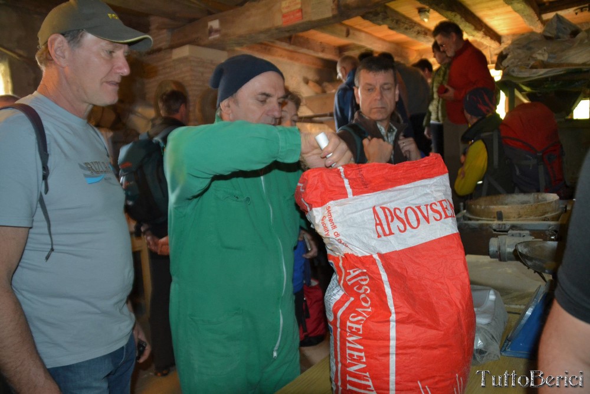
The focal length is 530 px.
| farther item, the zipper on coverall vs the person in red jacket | the person in red jacket |
